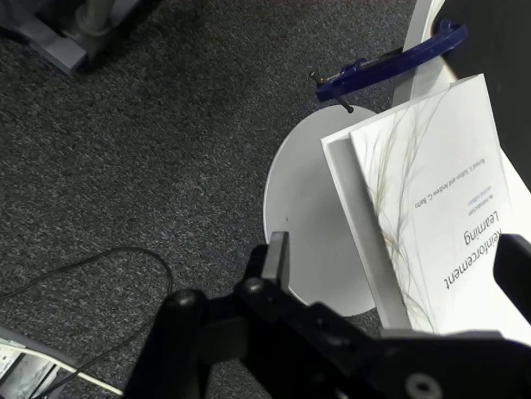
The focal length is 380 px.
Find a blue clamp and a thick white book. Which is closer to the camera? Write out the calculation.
Blue clamp: pixel (362, 73), depth ≈ 37.2 cm
Thick white book: pixel (426, 144), depth ≈ 30.2 cm
Compare the depths: 30.2 < 37.2
Answer: thick white book
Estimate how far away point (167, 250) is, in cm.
92.0
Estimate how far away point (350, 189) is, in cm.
28.8
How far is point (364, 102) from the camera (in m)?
1.305
